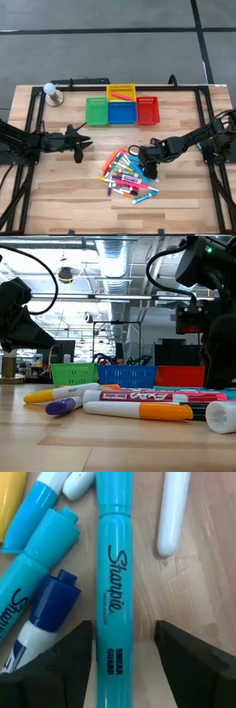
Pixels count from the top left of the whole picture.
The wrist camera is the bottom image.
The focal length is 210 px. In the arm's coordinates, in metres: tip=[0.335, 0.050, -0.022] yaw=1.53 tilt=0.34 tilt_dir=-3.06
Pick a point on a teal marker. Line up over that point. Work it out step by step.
Teal marker: at (113, 584)
Spot straight below the gripper: (125, 627)
Offset right in the image ≈ -0.006 m
Offset up in the image ≈ 0.022 m
Image right, in the arm's axes = (cos(yaw), sin(yaw)) = (cos(1.53), sin(1.53)) = (0.041, 0.999)
Image up, in the arm's axes = (-sin(yaw), cos(yaw)) = (-0.999, 0.041)
Move = offset right · image right + offset up · image up = -0.006 · (0.041, 0.999) + 0.022 · (-0.999, 0.041) = (-0.022, -0.005) m
Goal = tip + move = (0.335, 0.050) + (-0.022, -0.005) = (0.313, 0.045) m
Length of the move = √((-0.022)² + (-0.005)²) = 0.023 m
Lined up before the move (within 0.02 m)? 0.023 ≥ 0.02, so no
